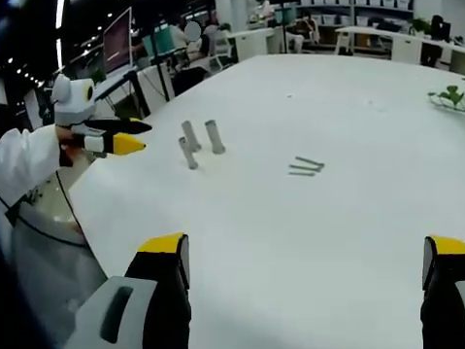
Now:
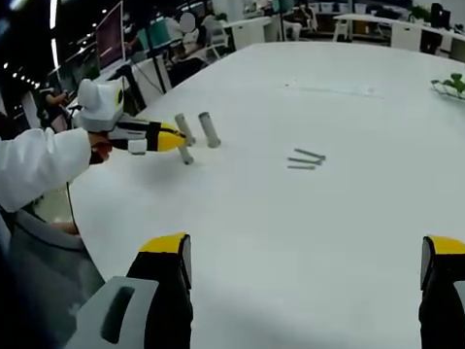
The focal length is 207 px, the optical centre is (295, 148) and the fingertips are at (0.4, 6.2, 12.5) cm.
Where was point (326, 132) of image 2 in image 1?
[326, 142]
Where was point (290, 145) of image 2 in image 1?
[291, 153]
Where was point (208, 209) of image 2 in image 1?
[211, 211]
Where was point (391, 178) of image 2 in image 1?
[387, 184]
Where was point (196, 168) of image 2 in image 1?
[201, 173]
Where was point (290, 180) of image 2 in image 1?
[291, 186]
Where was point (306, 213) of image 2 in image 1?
[305, 216]
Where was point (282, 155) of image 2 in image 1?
[284, 162]
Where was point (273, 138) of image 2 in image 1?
[275, 146]
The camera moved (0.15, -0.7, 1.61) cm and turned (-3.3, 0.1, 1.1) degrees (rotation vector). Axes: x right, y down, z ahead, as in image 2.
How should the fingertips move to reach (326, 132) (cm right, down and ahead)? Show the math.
In image 1: (326, 142)
Lens distortion: small
With the camera's turn undone = (326, 142) rotated by (3.3, -0.1, -1.1) degrees = (326, 129)
Shift in y = 129 - 132 = -3 px, too small to triangulate
Depth by eye: about 36.1 cm
Right of the camera = (x - centre x) * depth / focal length = (326 - 295) * 36.1 / 207 = 5.4 cm
Down from the camera = (y - centre y) * depth / focal length = (132 - 148) * 36.1 / 207 = -2.8 cm
From the fingertips = (right, down, depth) - fingertips = (5.4, -2.8, 36.1) - (0.4, 6.2, 12.5) = (5.0, -9.0, 23.6) cm
Between the fingers? no
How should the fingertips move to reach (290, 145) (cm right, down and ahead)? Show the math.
In image 1: (291, 153)
Lens distortion: small
With the camera's turn undone = (291, 153) rotated by (3.3, -0.1, -1.1) degrees = (291, 141)
Shift in y = 141 - 145 = -4 px, too small to triangulate
Depth by eye: about 34.4 cm
Right of the camera = (x - centre x) * depth / focal length = (290 - 295) * 34.4 / 207 = -0.8 cm
Down from the camera = (y - centre y) * depth / focal length = (145 - 148) * 34.4 / 207 = -0.5 cm
From the fingertips = (right, down, depth) - fingertips = (-0.8, -0.5, 34.4) - (0.4, 6.2, 12.5) = (-1.2, -6.7, 21.9) cm
Between the fingers? no
